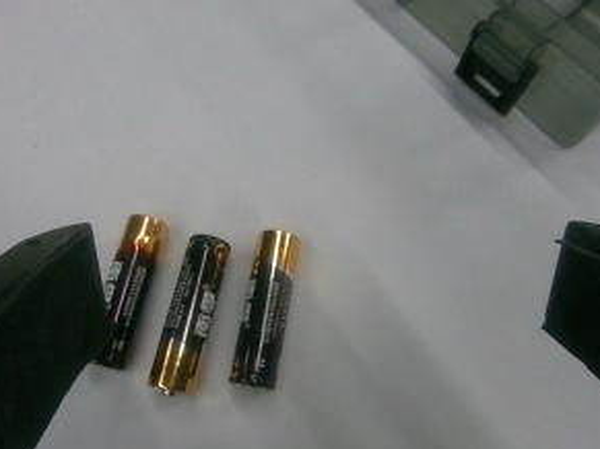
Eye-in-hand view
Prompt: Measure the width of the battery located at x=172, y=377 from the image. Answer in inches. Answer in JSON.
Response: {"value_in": 0.5}

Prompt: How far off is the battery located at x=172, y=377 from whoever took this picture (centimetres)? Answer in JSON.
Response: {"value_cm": 12.8}

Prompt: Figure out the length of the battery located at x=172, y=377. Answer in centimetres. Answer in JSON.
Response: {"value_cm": 5.0}

